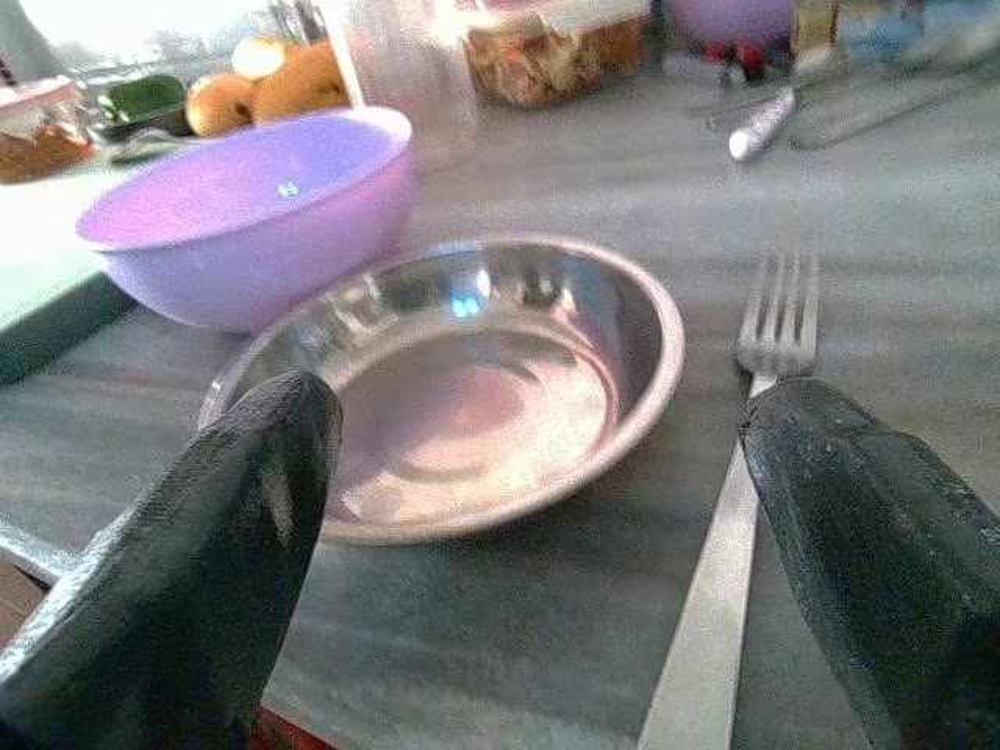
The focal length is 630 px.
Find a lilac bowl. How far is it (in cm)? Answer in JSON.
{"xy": [241, 225], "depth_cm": 21.0}
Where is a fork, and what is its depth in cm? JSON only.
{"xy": [692, 707], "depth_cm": 12.1}
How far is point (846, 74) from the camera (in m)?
0.384
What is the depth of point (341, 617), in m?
0.154
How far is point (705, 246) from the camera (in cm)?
25.9
